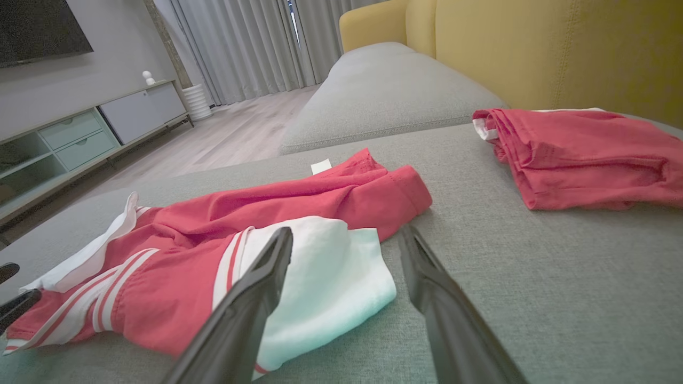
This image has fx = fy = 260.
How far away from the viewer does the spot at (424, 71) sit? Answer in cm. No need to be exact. 85
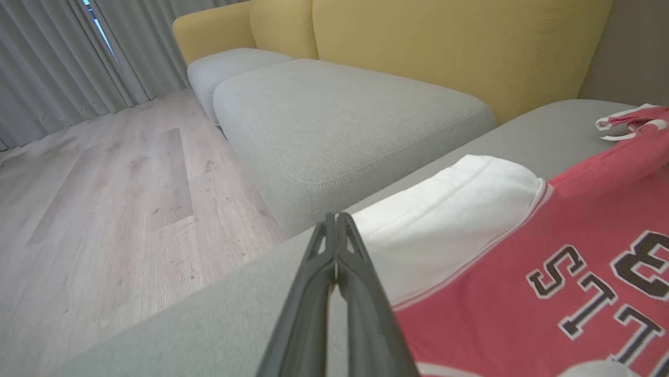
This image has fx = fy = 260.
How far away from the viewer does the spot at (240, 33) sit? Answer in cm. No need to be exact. 209
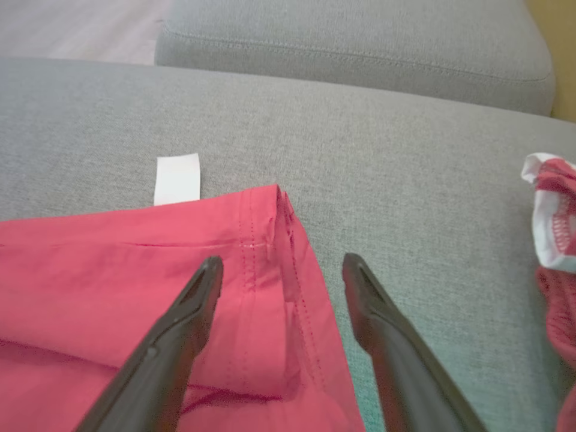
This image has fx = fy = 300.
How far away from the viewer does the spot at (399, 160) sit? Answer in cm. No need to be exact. 20
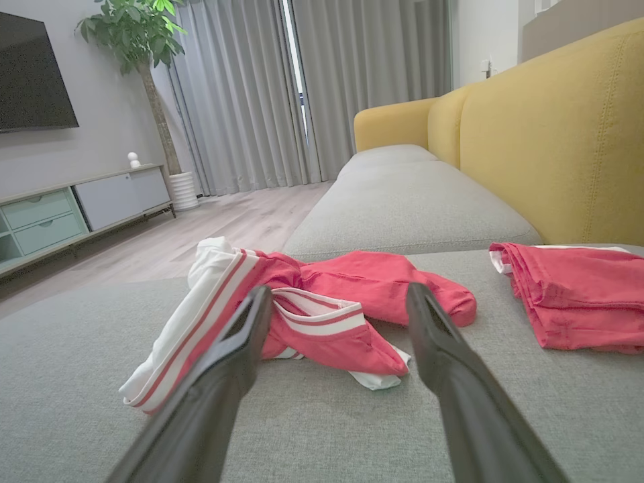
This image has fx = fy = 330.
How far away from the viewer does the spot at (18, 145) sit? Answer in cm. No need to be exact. 217
